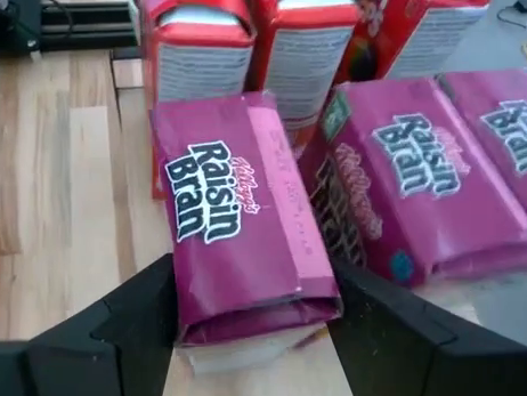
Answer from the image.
Q1. Measured side to side, is the purple raisin bran box at column 254, row 279 larger than 6 centimeters? Write 1 for yes and 0 for no.
A1. 0

Q2. Which is further off, the purple raisin bran box at column 254, row 279 or the purple cereal box at column 524, row 129?
A2. The purple cereal box.

